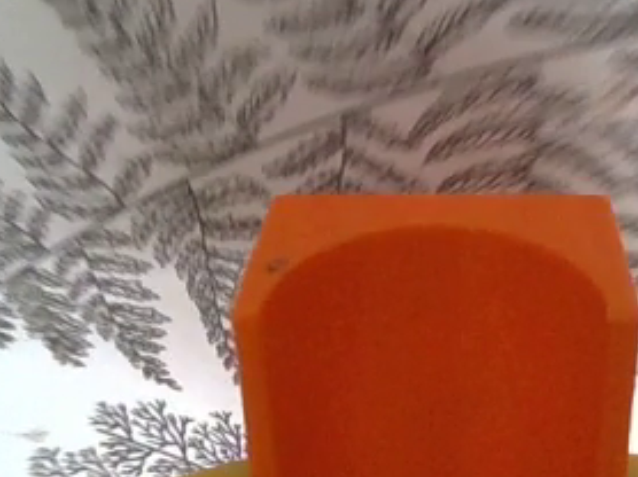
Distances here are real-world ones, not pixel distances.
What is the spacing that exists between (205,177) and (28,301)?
3.6 centimetres

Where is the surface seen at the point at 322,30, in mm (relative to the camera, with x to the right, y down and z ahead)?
(1, -25, 105)

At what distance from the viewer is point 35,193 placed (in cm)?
12.6

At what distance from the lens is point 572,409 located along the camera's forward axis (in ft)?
0.242

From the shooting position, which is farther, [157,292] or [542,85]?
[157,292]

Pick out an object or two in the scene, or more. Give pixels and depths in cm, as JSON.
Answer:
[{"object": "orange brick", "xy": [432, 429], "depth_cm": 8.0}]

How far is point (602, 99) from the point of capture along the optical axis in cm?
10.1

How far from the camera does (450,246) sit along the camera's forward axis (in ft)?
0.249

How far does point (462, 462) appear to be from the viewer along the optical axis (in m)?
0.080

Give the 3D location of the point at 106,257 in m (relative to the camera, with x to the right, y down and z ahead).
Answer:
(-0.029, 0.002, 0.128)

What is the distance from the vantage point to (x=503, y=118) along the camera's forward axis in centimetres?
10.5

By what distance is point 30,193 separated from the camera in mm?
126

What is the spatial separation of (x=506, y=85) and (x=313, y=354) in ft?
0.147

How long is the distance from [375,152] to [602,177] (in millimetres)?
28

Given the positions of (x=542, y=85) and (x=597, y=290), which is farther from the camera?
(x=542, y=85)

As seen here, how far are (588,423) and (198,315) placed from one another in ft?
0.225

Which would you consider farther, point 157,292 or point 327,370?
point 157,292

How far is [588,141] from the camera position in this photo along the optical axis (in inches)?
4.11
